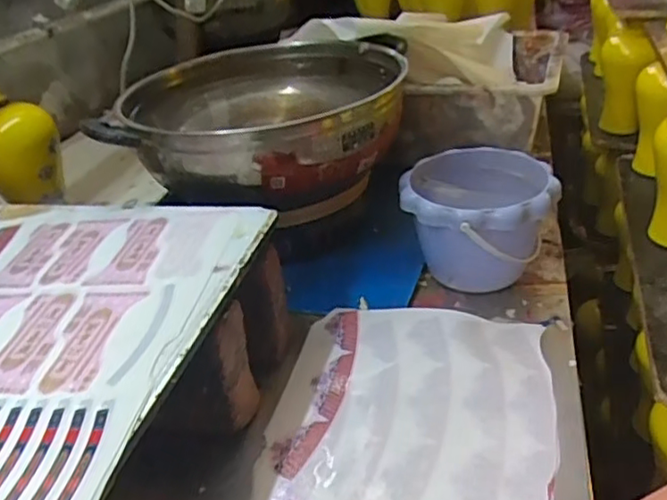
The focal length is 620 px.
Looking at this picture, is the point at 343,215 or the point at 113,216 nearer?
the point at 113,216

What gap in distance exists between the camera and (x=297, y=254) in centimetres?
74.5

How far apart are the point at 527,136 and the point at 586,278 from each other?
19.29 inches

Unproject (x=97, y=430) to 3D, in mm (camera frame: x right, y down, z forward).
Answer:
(-141, 109, 369)

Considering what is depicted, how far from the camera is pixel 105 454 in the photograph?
35.6 cm

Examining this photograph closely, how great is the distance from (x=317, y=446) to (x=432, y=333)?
166 millimetres

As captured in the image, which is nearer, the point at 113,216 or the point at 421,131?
the point at 113,216

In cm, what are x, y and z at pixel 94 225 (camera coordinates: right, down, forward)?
(-23.1, -2.4, 59.5)

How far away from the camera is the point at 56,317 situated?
47.2 cm

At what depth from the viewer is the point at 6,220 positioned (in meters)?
0.63

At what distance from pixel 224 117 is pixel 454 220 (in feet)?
1.90

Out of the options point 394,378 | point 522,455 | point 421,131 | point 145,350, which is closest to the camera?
point 145,350

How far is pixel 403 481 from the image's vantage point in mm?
465

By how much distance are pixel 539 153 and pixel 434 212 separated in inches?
19.60

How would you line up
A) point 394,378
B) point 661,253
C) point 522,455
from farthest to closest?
point 661,253 → point 394,378 → point 522,455

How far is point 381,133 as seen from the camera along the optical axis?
2.181ft

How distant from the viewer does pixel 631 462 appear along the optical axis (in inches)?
36.07

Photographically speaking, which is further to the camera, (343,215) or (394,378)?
(343,215)

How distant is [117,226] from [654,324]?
598 millimetres

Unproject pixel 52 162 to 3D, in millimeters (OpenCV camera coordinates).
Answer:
(-330, -102, 722)

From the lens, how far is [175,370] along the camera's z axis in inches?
16.17

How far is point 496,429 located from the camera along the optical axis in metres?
0.51

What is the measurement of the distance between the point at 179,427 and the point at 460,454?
232mm
